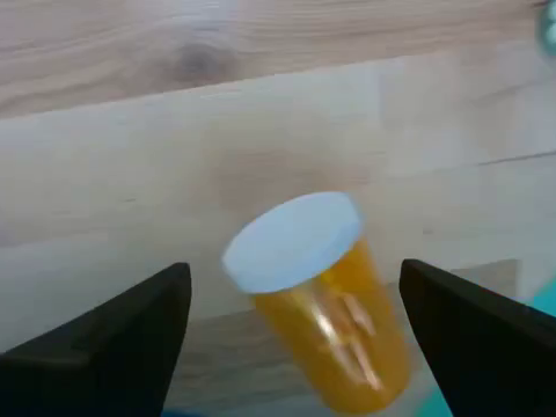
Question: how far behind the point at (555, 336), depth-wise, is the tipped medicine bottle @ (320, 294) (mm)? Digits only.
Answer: 57

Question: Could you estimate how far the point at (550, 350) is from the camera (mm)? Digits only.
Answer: 59

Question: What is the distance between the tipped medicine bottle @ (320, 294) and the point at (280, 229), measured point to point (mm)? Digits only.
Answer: 28

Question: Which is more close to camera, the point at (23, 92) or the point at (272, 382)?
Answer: point at (23, 92)

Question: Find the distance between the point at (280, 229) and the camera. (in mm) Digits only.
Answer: 136

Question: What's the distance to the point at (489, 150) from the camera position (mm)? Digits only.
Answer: 151

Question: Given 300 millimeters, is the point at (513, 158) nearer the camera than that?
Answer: Yes.

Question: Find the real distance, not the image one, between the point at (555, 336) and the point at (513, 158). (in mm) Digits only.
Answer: 111

